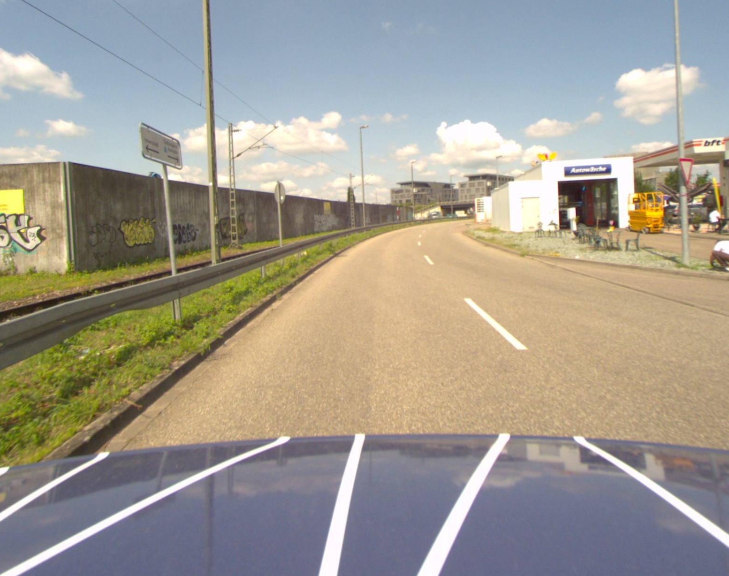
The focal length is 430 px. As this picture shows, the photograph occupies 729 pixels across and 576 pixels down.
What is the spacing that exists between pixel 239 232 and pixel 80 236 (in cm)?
1087

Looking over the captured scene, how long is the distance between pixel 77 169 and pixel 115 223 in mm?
2864

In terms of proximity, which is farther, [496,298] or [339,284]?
[339,284]

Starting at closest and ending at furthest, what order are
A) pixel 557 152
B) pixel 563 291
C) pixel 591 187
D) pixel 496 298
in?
pixel 496 298 → pixel 563 291 → pixel 591 187 → pixel 557 152

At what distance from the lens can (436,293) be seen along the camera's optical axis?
9.00 meters

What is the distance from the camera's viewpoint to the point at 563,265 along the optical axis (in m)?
12.8

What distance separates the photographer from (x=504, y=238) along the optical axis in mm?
23329

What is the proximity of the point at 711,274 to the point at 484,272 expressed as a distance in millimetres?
5099

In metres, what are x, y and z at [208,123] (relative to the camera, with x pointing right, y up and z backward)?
(-3.98, 4.21, -10.36)

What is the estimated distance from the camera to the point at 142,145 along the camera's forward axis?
5.06 metres

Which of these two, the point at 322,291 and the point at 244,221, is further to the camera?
the point at 244,221

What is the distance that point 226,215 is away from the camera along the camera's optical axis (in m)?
28.1

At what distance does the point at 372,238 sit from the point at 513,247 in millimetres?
12205

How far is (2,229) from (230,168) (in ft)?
40.7

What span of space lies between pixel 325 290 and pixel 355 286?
29.2 inches

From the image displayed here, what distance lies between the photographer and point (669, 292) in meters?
8.46

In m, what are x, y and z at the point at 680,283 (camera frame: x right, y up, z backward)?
(6.97, 0.15, -9.57)

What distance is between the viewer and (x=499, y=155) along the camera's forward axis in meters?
43.9

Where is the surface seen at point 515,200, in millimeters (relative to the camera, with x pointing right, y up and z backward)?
(9939, 5828, -27505)

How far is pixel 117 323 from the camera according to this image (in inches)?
176

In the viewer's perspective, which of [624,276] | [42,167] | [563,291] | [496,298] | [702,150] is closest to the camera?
[496,298]

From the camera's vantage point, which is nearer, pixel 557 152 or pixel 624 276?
pixel 624 276

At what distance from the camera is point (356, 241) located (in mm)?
25135
